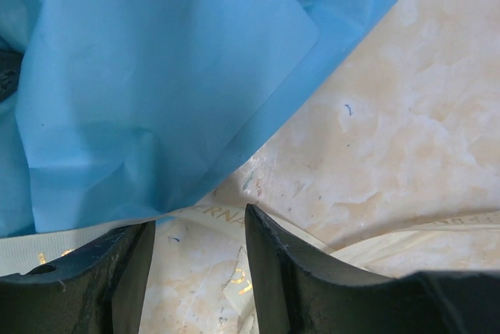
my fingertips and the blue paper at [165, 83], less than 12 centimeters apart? yep
